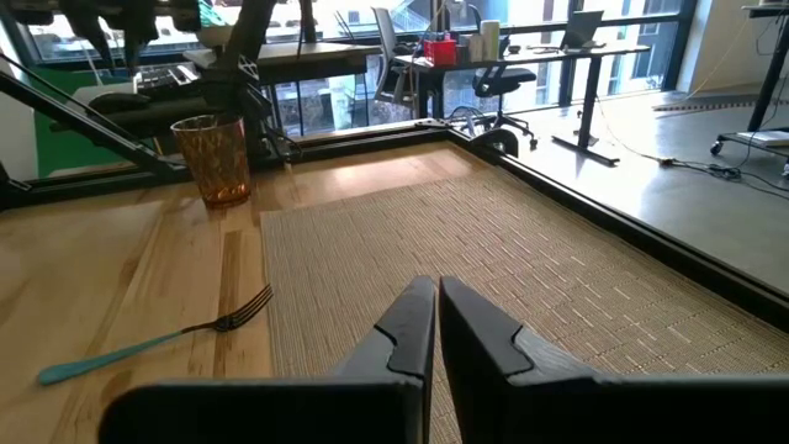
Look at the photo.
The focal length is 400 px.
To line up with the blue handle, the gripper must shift left.
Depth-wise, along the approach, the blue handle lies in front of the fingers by 14 cm.
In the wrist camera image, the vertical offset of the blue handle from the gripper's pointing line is 15 cm down.
